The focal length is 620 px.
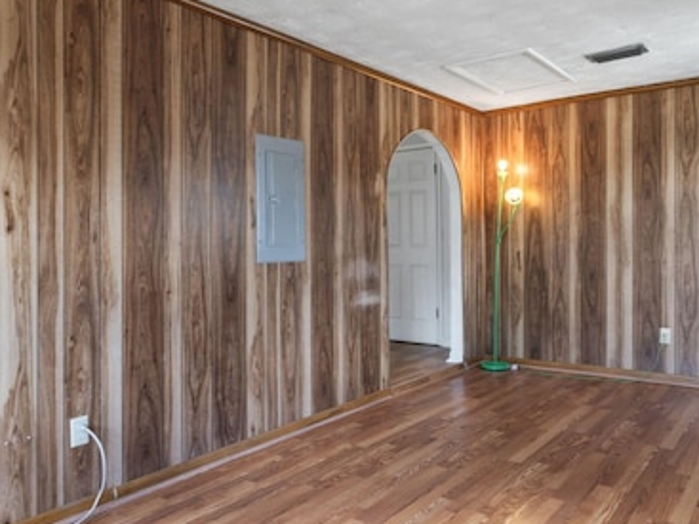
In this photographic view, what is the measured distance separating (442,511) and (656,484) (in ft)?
3.46

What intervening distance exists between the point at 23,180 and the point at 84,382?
0.89 m

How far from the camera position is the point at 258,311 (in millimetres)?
3537

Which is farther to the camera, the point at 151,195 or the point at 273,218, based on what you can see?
the point at 273,218

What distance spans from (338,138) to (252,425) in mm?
1924

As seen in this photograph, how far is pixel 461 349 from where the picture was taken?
545cm

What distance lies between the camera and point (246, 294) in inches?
136

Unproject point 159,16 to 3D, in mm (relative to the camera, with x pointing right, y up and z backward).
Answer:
(-915, 1185, -3028)

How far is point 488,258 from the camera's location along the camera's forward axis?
578cm

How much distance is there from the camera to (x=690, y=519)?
2.46m

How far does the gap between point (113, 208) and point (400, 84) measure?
2634mm

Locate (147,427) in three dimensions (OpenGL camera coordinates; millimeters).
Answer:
(-961, -793, -2967)

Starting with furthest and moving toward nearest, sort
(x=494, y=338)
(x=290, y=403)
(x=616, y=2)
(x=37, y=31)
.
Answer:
(x=494, y=338) → (x=290, y=403) → (x=616, y=2) → (x=37, y=31)

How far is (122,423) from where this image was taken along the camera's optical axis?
2.86 metres

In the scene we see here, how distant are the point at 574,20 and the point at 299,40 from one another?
1598mm

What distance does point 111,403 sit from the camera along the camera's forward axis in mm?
2819

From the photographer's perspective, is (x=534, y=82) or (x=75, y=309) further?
(x=534, y=82)

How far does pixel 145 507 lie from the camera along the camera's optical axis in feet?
8.94

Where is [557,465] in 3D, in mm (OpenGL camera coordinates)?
(1058, -1036, -3081)

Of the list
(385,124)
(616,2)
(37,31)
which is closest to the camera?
(37,31)

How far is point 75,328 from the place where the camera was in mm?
2681

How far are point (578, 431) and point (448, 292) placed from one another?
2713 millimetres

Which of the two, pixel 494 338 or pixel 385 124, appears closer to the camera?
pixel 385 124
